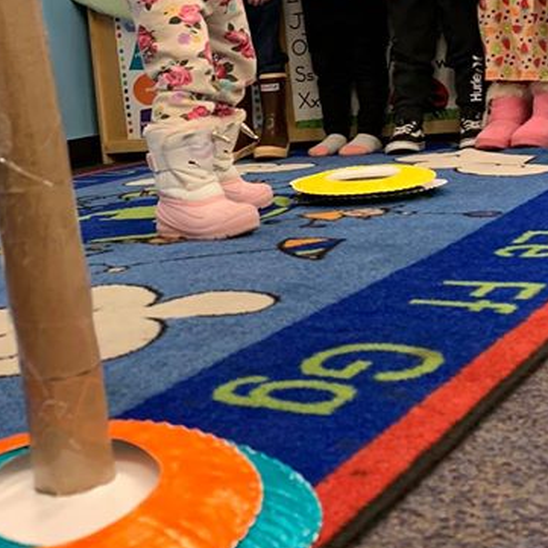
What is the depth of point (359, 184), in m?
1.409
